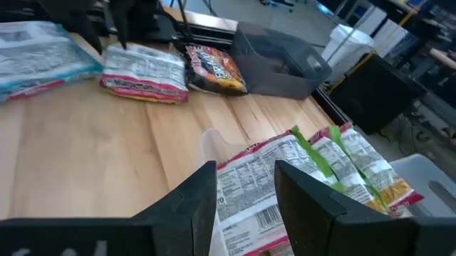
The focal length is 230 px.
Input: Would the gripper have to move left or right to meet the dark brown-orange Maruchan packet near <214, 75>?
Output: Going by the photo, left.
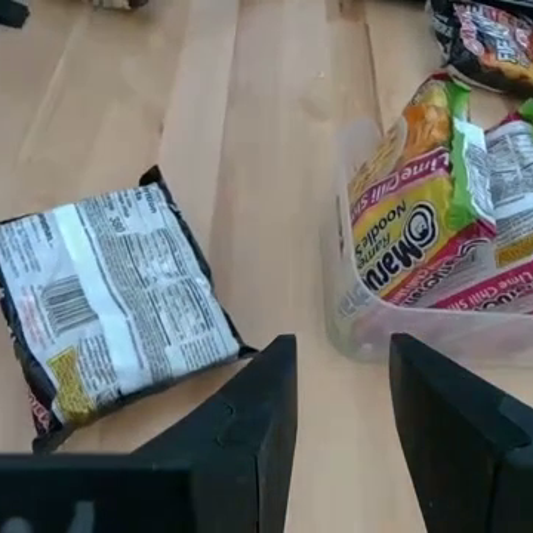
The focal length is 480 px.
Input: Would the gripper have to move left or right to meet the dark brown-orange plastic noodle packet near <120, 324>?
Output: Going by the photo, left.
